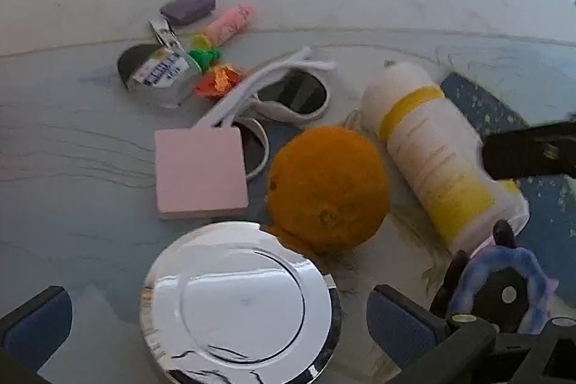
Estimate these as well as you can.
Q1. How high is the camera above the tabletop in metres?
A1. 0.179 m

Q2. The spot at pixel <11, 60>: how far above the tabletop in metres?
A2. 0.000 m

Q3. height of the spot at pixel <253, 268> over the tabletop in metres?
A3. 0.024 m

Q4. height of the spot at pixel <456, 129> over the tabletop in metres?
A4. 0.044 m

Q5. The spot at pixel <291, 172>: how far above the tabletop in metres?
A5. 0.041 m

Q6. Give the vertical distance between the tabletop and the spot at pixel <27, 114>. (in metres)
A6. 0.000 m

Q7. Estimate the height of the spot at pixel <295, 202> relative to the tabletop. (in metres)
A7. 0.036 m

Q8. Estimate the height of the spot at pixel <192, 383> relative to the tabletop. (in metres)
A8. 0.022 m

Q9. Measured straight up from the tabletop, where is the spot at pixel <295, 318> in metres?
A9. 0.023 m

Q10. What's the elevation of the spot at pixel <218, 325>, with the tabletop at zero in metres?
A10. 0.023 m

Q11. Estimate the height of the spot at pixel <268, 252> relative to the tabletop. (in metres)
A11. 0.024 m

